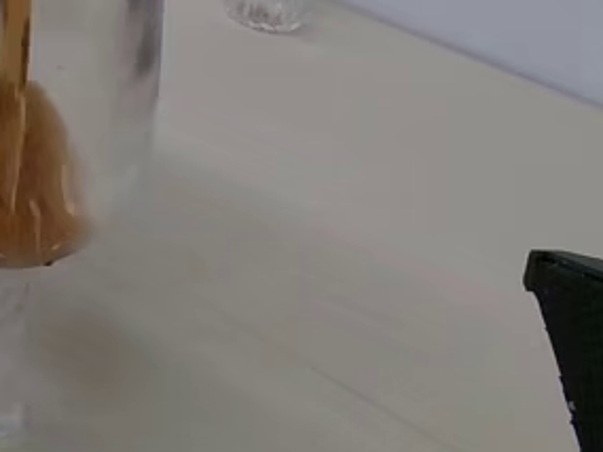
What's the depth to the spot at (335, 239), in centimetres? Round it.

42 cm

Camera-to-spot at (271, 273) range, in centimetres? Round it.

39 cm

The spot at (248, 34) or the spot at (286, 345), which one's closer?

the spot at (286, 345)

Am I right that the spot at (5, 256) is closer to the camera than the spot at (403, 7), or not? (yes/no)

yes

How far is the spot at (204, 351) from where the picture was taken, in centimetres? Round it.

33 cm

How far is the spot at (204, 351) to the spot at (5, 256), in centimetres? Round it.

15 cm

Can you measure the spot at (248, 34) to the spot at (286, 345), in centimetres? Round it.

31 cm

what's the real distance the spot at (271, 273) to the spot at (335, 239)
(in centimetres) Round it.

5 cm

